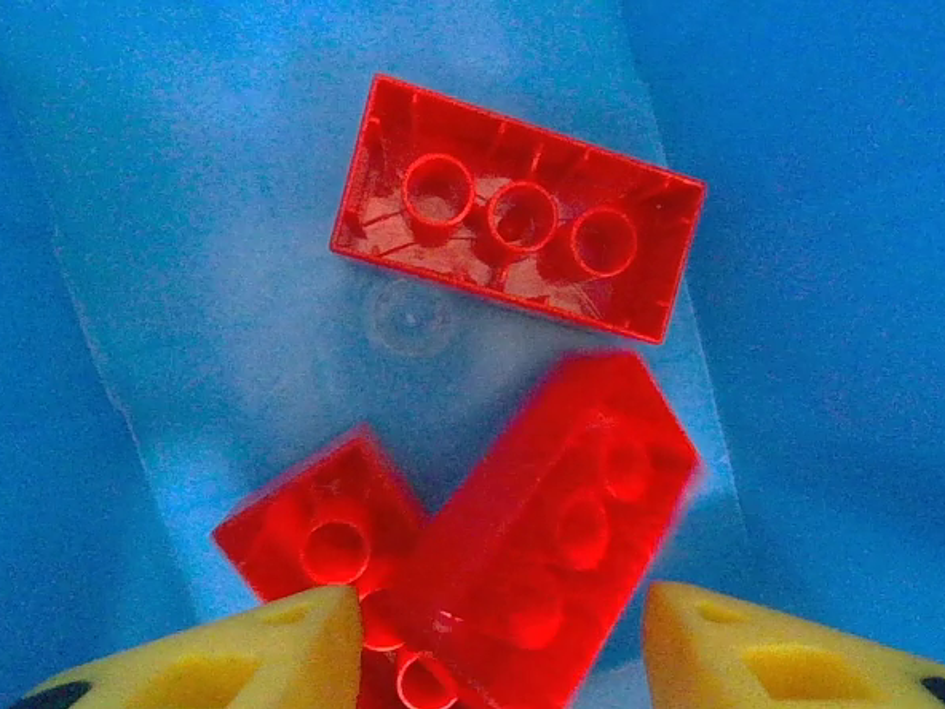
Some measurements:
Relative to where the jaws point in the wrist view, the blue tray near (835, 240) is 5.0cm up.
Relative to where the jaws point in the wrist view, the red legos near (556, 543) is 0.2cm up.
Aligning the TCP with the blue tray near (835, 240) requires a shift to the right.
Compared with the fingertips, the red legos near (556, 543) sits off to the side by 0.9cm to the right.
